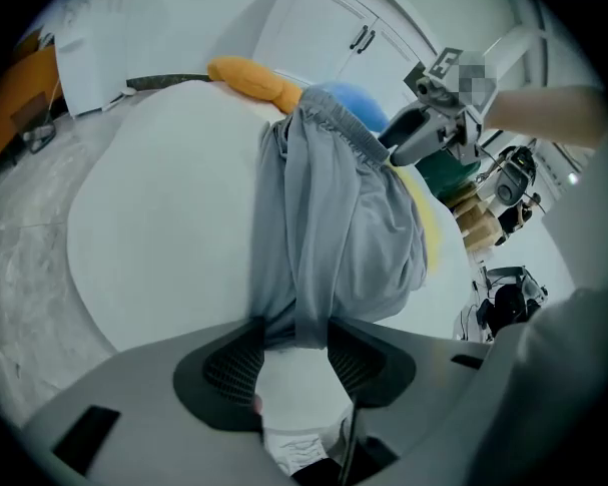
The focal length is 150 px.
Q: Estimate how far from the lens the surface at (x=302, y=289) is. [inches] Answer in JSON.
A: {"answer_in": 4}
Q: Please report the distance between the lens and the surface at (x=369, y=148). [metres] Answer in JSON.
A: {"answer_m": 0.14}
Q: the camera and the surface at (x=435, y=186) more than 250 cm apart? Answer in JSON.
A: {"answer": false}
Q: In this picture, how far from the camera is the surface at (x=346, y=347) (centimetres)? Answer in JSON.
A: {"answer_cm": 7}
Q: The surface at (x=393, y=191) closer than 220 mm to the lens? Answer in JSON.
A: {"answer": true}
